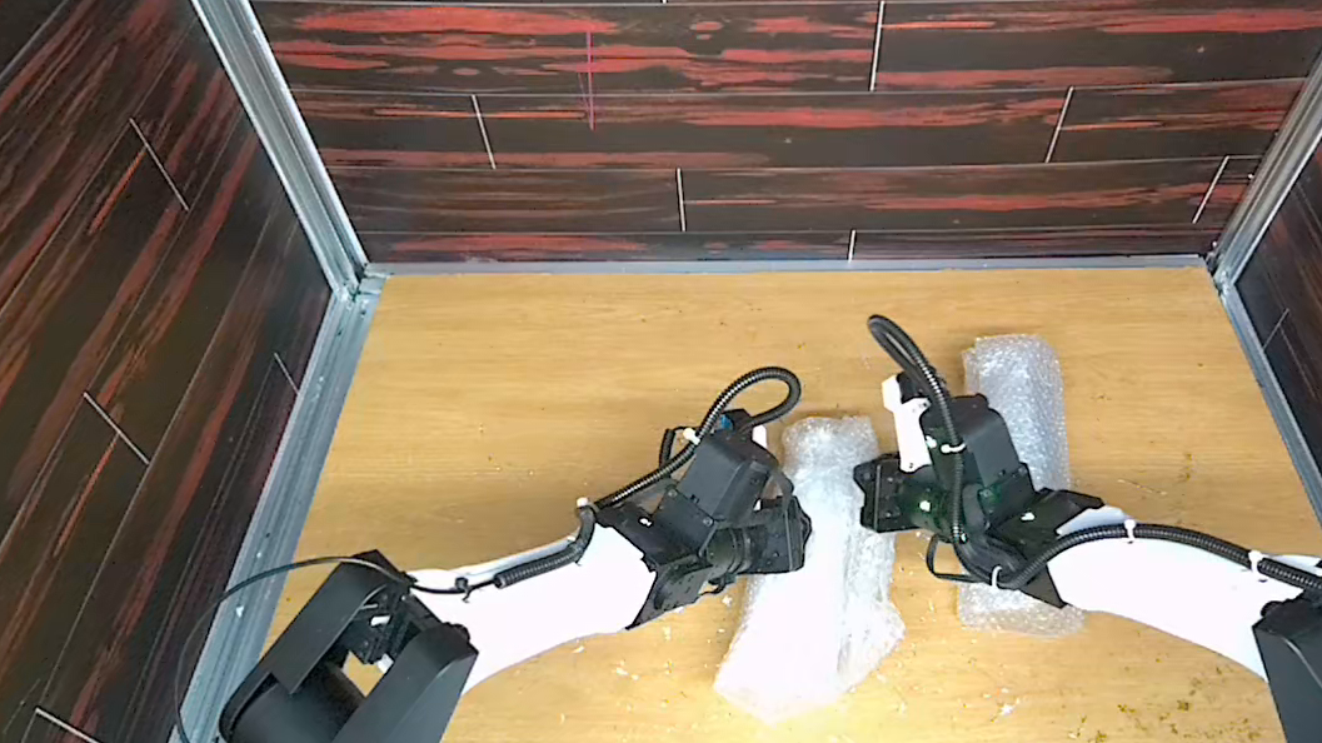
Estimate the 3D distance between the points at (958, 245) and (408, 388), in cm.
72.3
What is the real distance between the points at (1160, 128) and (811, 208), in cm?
42.6
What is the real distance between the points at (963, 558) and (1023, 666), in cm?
25.0
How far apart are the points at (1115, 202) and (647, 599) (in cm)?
85.8
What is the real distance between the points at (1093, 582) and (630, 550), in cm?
31.3
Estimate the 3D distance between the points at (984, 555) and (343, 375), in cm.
81.9
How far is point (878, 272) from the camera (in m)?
1.232
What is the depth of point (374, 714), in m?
0.449
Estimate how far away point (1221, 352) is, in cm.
112.9
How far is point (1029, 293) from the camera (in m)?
1.198
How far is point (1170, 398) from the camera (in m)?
1.088
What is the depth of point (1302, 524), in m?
0.987
